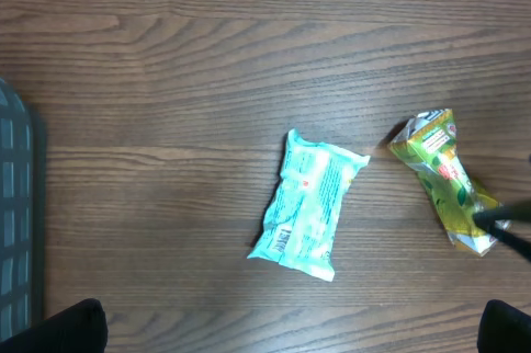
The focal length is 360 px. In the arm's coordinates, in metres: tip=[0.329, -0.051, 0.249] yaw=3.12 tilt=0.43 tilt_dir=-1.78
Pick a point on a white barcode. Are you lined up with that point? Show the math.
White barcode: pixel (283, 232)
Going straight down, the gripper lands at: (262, 221)
Error right in the picture: about 0.019 m
Error up in the picture: about -0.010 m
Picture right, in the arm's axes = (cos(yaw), sin(yaw)) = (cos(3.12), sin(3.12)) = (-1.000, 0.022)
Picture up, in the arm's axes = (-sin(yaw), cos(yaw)) = (-0.022, -1.000)
Move = error right * picture right + error up * picture up = 0.019 * (-1.000, 0.022) + (-0.010) * (-0.022, -1.000) = (-0.019, 0.010) m
Goal = tip + move = (0.329, -0.051) + (-0.019, 0.010) = (0.310, -0.041) m
Length of the move = sqrt((-0.019)^2 + 0.010^2) = 0.021 m
Lined up (within 0.02 m)? 0.021 >= 0.02, so no
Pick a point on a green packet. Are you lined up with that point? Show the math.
Green packet: pixel (422, 145)
Going straight down, the gripper lands at: (262, 221)
Error right in the picture: about 0.132 m
Error up in the picture: about 0.069 m
Picture right, in the arm's axes = (cos(yaw), sin(yaw)) = (cos(3.12), sin(3.12)) = (-1.000, 0.022)
Picture up, in the arm's axes = (-sin(yaw), cos(yaw)) = (-0.022, -1.000)
Move = error right * picture right + error up * picture up = 0.132 * (-1.000, 0.022) + 0.069 * (-0.022, -1.000) = (-0.134, -0.066) m
Goal = tip + move = (0.329, -0.051) + (-0.134, -0.066) = (0.195, -0.117) m
Length of the move = sqrt((-0.134)^2 + (-0.066)^2) = 0.149 m
Lined up (within 0.02 m)? 0.149 >= 0.02, so no
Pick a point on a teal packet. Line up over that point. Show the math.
Teal packet: pixel (320, 169)
Going straight down, the gripper lands at: (262, 221)
Error right in the picture: about 0.053 m
Error up in the picture: about 0.049 m
Picture right, in the arm's axes = (cos(yaw), sin(yaw)) = (cos(3.12), sin(3.12)) = (-1.000, 0.022)
Picture up, in the arm's axes = (-sin(yaw), cos(yaw)) = (-0.022, -1.000)
Move = error right * picture right + error up * picture up = 0.053 * (-1.000, 0.022) + 0.049 * (-0.022, -1.000) = (-0.054, -0.048) m
Goal = tip + move = (0.329, -0.051) + (-0.054, -0.048) = (0.275, -0.099) m
Length of the move = sqrt((-0.054)^2 + (-0.048)^2) = 0.072 m
Lined up already (within 0.02 m)? 0.072 >= 0.02, so no
